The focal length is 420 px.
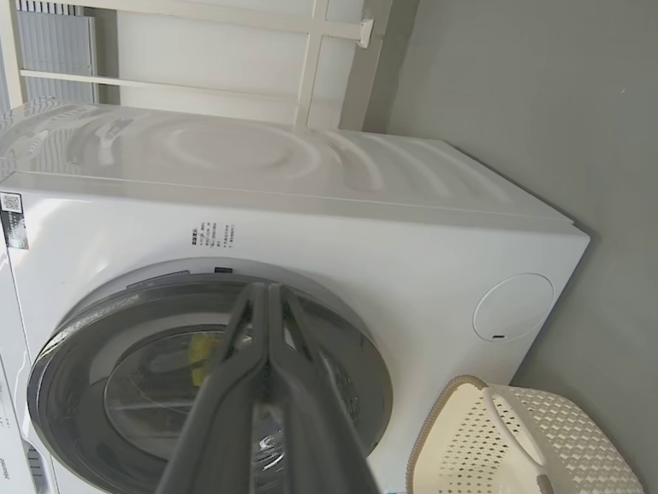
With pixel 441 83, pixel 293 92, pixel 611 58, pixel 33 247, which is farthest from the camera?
pixel 293 92

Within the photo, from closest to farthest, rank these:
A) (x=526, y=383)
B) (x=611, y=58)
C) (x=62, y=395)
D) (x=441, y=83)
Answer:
(x=62, y=395) < (x=611, y=58) < (x=526, y=383) < (x=441, y=83)

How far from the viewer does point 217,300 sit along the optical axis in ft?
1.357

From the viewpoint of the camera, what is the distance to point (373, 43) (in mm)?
1023

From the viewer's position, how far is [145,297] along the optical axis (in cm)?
39.6

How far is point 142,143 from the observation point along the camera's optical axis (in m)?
0.517

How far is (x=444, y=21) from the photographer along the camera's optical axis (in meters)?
0.896

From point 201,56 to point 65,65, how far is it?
365mm

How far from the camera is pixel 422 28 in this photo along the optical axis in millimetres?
972

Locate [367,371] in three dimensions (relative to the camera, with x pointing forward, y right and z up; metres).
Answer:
(0.494, 0.042, -0.142)

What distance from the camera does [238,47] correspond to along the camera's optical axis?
1029mm

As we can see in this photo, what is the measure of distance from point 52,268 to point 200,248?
163 millimetres

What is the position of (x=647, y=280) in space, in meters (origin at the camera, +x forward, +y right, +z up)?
(0.484, 0.326, -0.034)

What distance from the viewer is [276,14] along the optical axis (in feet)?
3.186

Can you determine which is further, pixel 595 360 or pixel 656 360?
pixel 595 360

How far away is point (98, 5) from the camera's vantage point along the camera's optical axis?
873 mm

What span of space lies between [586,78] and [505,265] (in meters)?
0.270

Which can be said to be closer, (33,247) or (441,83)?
(33,247)

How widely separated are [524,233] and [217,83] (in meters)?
0.866

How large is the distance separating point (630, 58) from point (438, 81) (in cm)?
43.6

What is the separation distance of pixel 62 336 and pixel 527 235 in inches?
20.33

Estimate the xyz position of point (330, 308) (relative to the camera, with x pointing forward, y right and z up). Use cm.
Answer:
(44.2, 0.1, -6.4)

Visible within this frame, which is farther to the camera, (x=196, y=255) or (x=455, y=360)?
(x=455, y=360)
